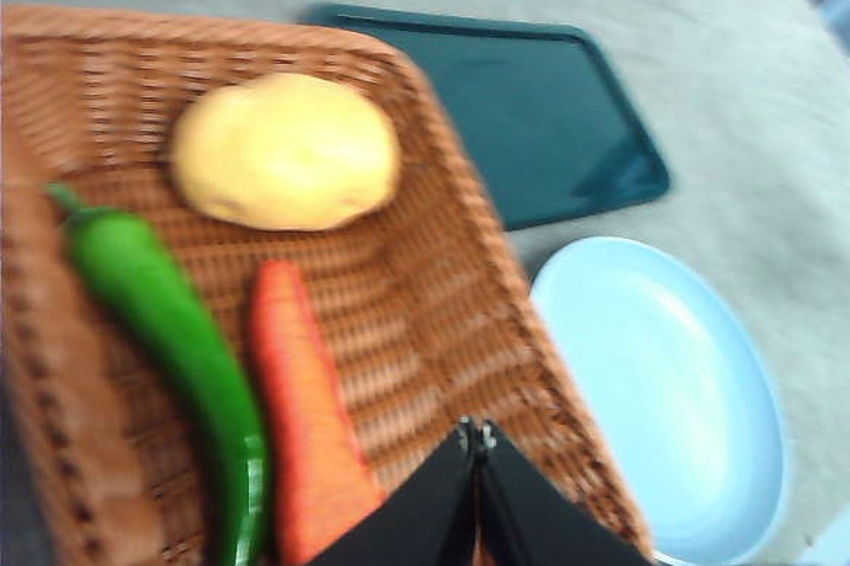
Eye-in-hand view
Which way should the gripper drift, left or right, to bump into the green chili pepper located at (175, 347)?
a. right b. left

b.

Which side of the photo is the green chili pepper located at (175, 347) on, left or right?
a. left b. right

a.

